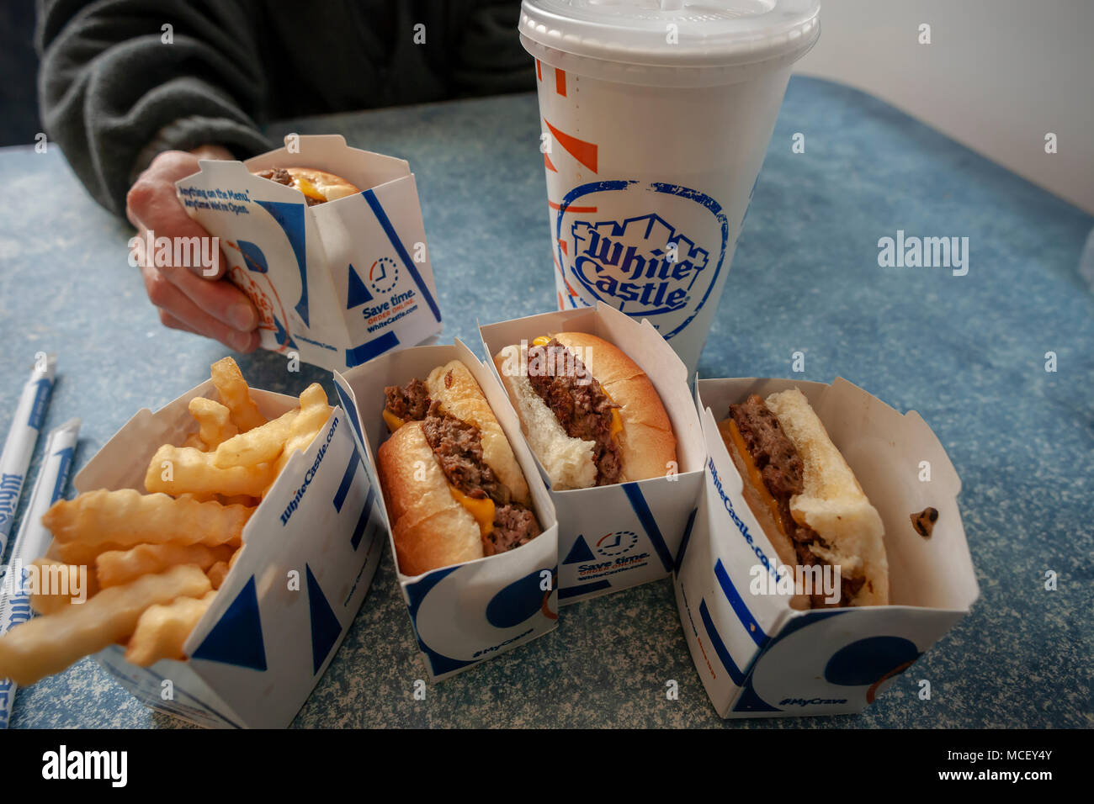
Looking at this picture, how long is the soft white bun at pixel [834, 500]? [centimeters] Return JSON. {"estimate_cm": 6.2}
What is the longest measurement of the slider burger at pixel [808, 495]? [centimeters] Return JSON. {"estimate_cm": 6.8}
